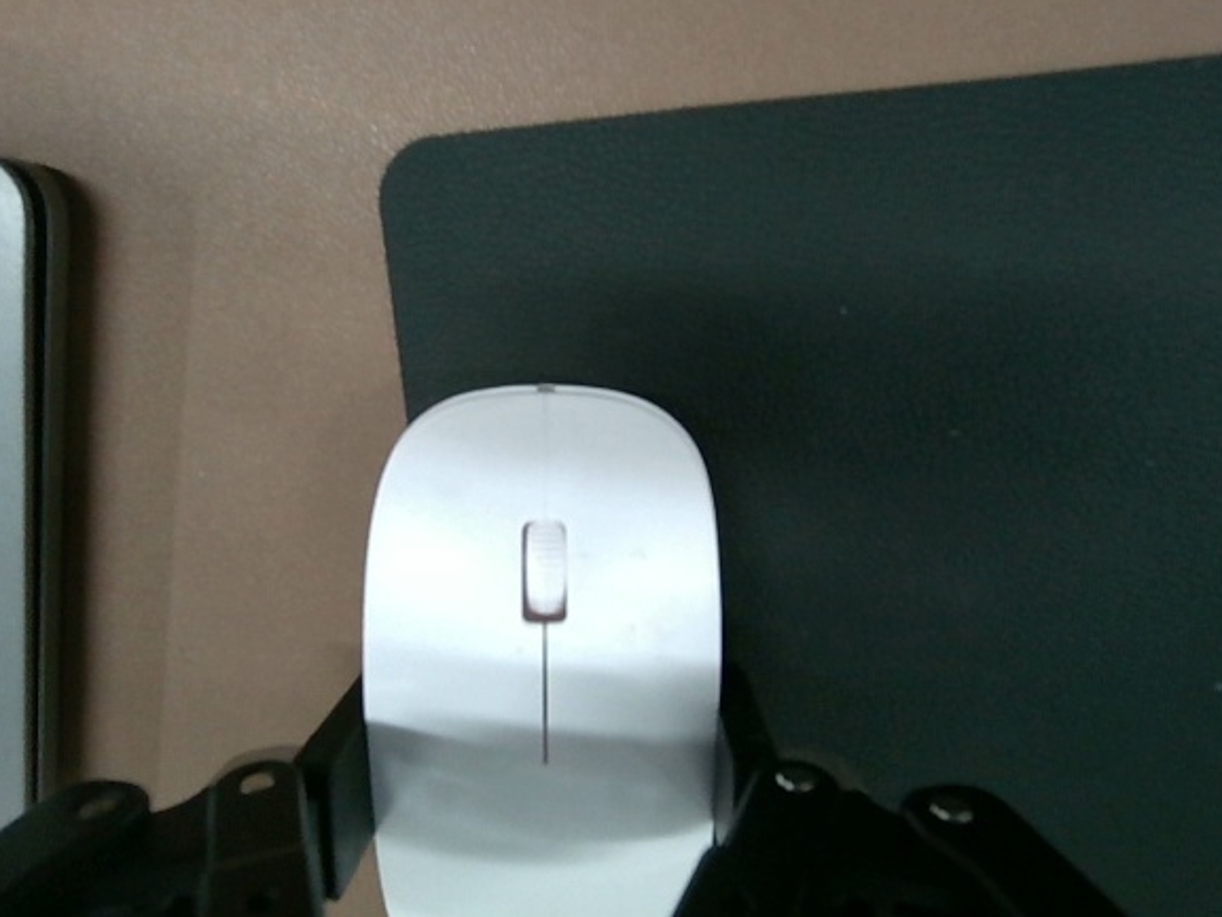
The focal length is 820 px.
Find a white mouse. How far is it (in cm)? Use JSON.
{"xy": [543, 623], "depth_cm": 12.7}
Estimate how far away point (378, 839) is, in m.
0.13
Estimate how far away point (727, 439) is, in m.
0.14
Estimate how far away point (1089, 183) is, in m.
0.13
